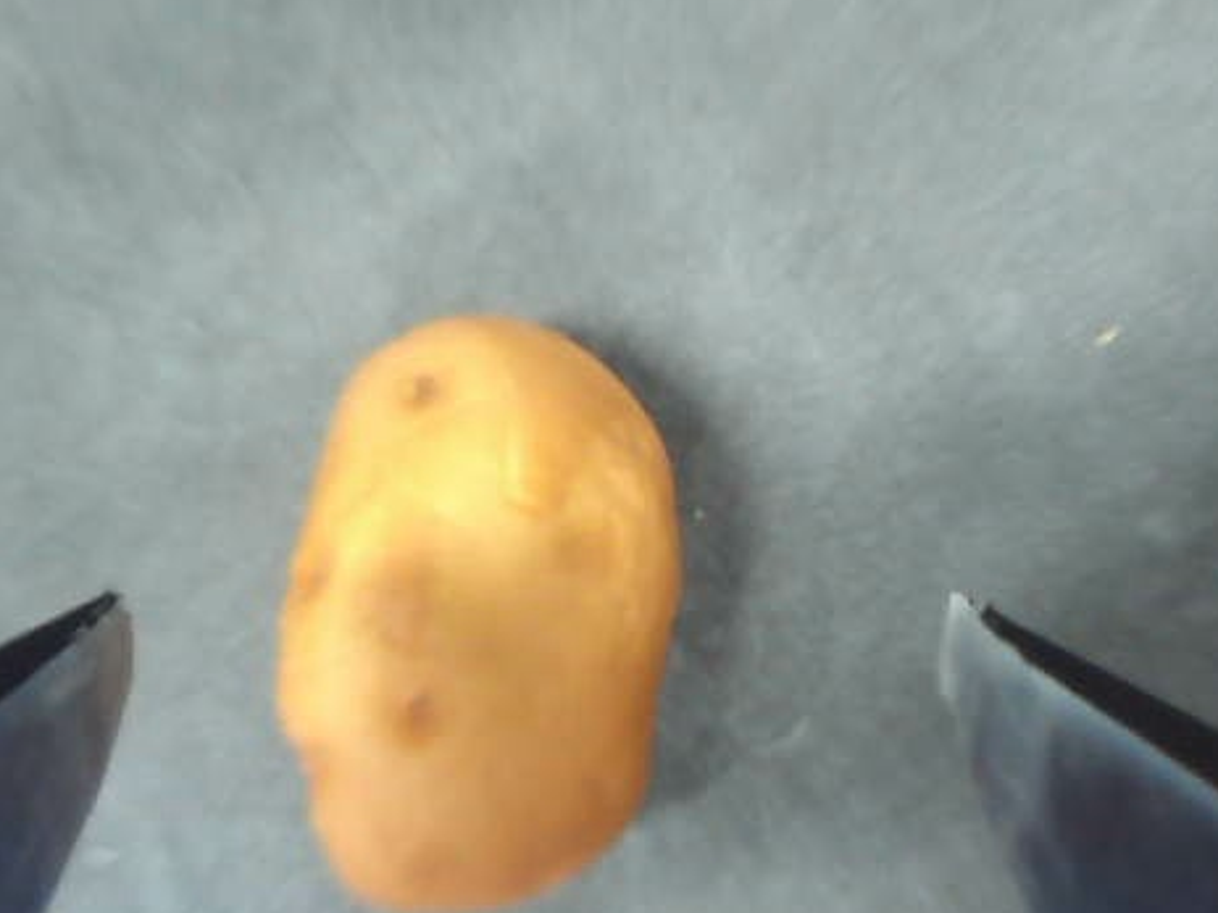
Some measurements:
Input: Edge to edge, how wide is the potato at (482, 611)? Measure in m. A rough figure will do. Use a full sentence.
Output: The potato at (482, 611) is roughly 0.06m across.
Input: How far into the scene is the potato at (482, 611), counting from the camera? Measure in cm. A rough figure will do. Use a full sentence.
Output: The distance from the camera to the potato at (482, 611) is 17cm.
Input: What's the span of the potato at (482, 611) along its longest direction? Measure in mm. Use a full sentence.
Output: In the real world, the longest dimension of the potato at (482, 611) is about 93mm.
